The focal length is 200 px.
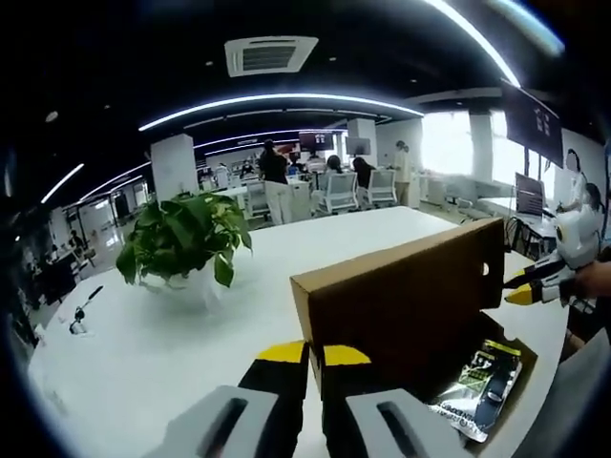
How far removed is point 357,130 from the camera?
5082mm

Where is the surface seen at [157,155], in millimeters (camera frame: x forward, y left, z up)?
(3637, 4165, 2483)

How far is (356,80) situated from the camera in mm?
2966

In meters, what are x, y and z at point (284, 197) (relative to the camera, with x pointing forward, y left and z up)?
(2.766, 0.427, 0.724)

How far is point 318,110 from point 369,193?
326.7cm

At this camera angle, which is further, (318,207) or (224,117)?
(224,117)

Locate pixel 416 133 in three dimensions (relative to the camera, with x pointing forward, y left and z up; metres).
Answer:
(4.281, -2.747, 3.143)

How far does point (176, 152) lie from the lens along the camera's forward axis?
389.8 cm

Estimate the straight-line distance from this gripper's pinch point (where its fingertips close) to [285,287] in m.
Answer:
0.421

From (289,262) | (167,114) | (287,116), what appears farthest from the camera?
(287,116)

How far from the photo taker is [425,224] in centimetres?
90.8

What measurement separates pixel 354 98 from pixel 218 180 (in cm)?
395.3

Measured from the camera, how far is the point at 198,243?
0.368 meters

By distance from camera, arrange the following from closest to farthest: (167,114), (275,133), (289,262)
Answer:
1. (289,262)
2. (167,114)
3. (275,133)

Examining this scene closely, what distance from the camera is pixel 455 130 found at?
3.239m

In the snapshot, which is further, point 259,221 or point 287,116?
point 287,116

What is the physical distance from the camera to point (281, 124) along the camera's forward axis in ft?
17.367

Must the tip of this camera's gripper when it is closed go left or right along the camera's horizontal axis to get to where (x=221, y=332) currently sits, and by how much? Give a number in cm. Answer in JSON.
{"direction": "left", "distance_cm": 20.3}

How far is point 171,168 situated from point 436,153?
681.1 centimetres

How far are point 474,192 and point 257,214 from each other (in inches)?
165.23

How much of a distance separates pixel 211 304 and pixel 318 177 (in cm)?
301.4

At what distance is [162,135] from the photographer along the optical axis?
353.6 centimetres

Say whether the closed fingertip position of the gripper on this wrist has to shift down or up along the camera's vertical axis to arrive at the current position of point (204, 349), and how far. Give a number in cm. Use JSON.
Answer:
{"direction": "down", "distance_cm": 15.8}

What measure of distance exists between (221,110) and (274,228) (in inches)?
172.47

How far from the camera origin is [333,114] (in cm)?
491.1

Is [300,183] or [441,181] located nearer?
[300,183]

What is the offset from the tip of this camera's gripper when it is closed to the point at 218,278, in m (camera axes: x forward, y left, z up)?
(0.247, 0.194, -0.008)
